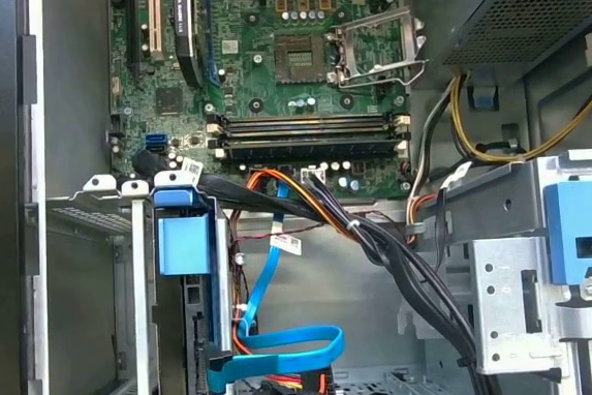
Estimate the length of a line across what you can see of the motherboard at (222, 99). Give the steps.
True span ≈ 24.4 cm
Edges: (112, 99), (406, 99)
Span in the image = 406 - 112 = 294 px
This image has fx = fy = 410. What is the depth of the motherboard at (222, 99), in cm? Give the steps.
Distance from the camera = focal length × true span / span in the image = 410 × 24.4 / 294 = 34.0 cm
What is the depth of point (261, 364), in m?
0.16
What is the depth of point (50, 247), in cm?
23.8
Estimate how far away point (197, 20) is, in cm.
27.4
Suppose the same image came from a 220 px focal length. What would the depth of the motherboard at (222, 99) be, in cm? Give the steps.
Distance from the camera = focal length × true span / span in the image = 220 × 24.4 / 294 = 18.3 cm
